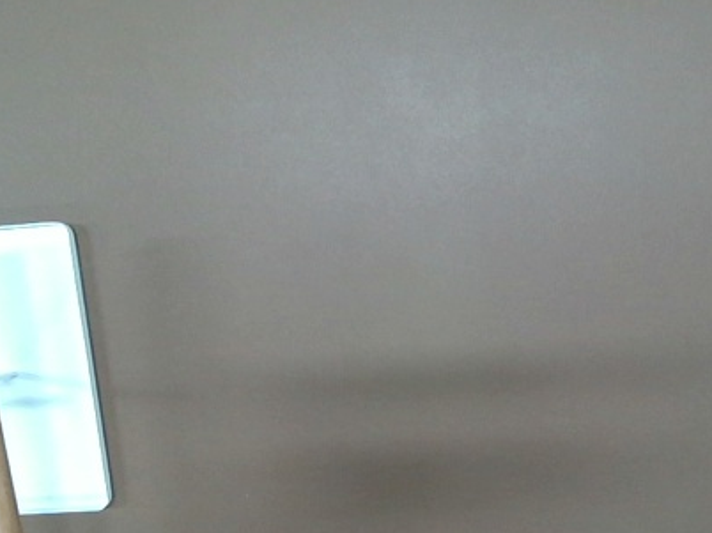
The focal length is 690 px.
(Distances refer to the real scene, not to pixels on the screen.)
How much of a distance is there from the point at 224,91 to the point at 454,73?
17.5 cm

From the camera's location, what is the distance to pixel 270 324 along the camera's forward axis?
0.554 meters

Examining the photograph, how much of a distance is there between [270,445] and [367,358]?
110 mm

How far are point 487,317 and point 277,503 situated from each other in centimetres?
23.3

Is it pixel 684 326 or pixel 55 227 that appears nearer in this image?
pixel 684 326

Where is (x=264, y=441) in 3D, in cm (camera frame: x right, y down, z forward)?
(-7.4, 14.4, 56.1)

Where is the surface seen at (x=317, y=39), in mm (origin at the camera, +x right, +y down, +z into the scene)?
(-27, -168, 535)

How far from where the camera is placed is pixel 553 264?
1.710ft

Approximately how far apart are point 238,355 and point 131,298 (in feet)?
0.317

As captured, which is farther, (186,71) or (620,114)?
(186,71)

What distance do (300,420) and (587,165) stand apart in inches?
11.85

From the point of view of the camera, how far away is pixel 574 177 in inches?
20.29

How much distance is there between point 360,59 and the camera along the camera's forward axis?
0.531 m

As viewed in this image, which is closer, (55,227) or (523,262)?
(523,262)

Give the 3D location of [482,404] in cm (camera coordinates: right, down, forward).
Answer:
(10.1, 11.0, 53.5)

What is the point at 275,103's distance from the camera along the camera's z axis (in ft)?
1.778

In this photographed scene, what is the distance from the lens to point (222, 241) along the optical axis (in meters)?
0.555

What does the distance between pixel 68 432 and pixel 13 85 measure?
10.99 inches

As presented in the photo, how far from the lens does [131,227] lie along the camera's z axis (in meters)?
0.564

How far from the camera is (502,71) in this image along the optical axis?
0.518 meters

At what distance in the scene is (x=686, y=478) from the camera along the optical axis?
0.517m
